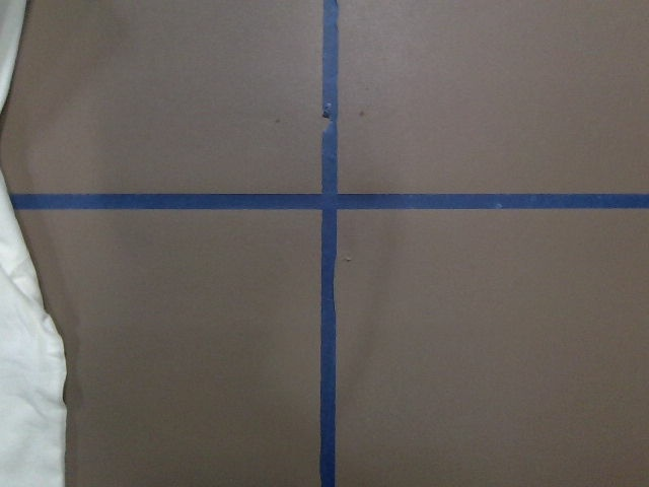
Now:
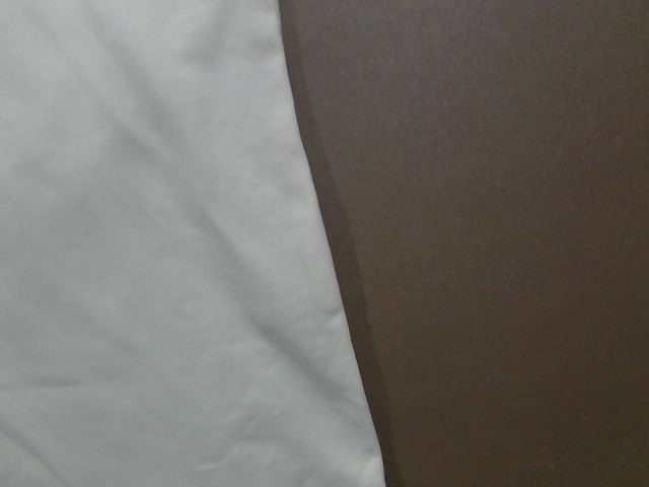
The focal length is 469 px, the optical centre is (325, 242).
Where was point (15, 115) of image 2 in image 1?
out of view
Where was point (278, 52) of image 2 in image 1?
[60, 471]
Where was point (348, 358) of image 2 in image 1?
out of view
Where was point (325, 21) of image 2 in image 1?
[94, 453]
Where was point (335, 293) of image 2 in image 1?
out of view
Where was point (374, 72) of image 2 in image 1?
out of view
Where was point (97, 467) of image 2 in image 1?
out of view
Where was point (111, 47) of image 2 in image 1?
out of view
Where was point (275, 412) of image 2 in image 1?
out of view
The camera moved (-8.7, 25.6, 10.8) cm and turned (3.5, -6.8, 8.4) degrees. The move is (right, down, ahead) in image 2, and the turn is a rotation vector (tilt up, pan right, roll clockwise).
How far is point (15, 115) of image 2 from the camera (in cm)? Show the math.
In image 1: out of view, so can't triangulate
Depth by eye ~ 19.2 cm
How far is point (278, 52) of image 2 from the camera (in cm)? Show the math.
In image 1: (60, 471)
Lens distortion: small
Without the rotation = (60, 471) rotated by (-3.5, 6.8, -8.4) degrees = (158, 526)
Disparity in y = 526 - 52 = 474 px
Pixels from centre = 526 - 242 = 284 px
Depth = (focal length * move down - pixels from centre * move ahead) / disparity = (469 * 25.6 - 284 * 10.8) / 474 = (12006.4 - 3067.2) / 474 = 8939.2 / 474 = 18.9 cm
